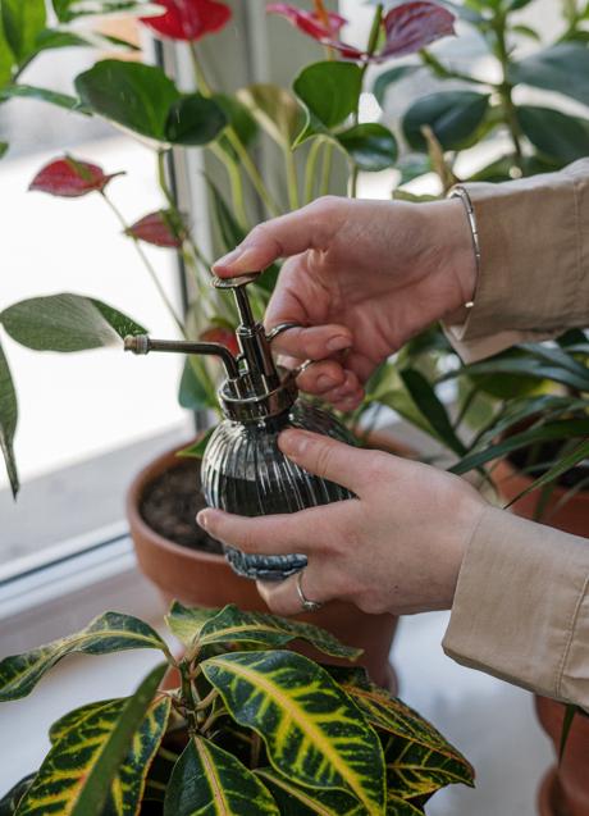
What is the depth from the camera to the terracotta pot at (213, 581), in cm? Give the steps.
Edges: (144, 467), (396, 692)
True size across the line of sight ≈ 26.8 cm
Size in pixels = sqrt((396 - 144)^2 + (692 - 467)^2) = 338 px
Focal length ≈ 1000 px
Distance from the camera = focal length * true size / size in pixels = 1000 * 26.8 / 338 = 79.3 cm
